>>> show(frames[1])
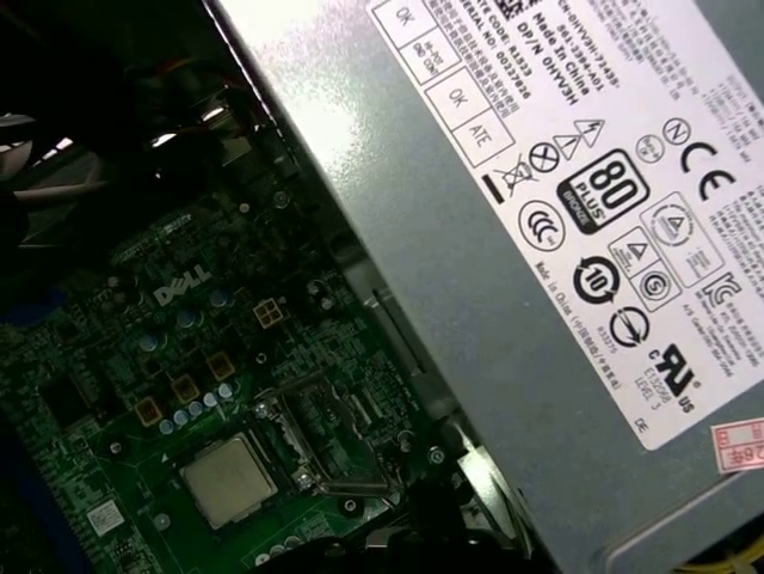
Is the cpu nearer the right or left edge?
left
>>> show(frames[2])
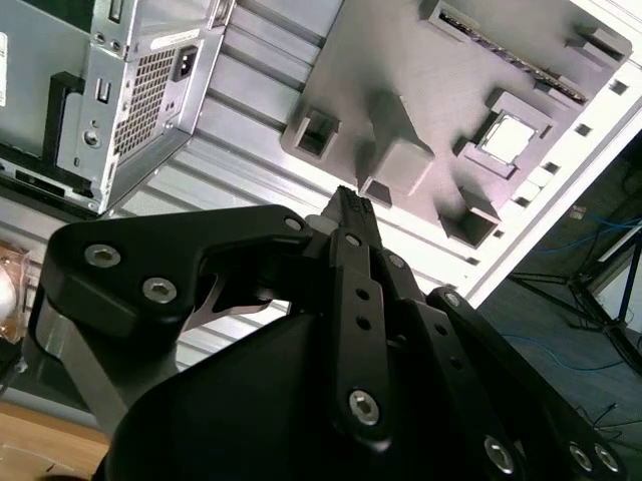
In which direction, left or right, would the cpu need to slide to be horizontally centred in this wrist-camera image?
left
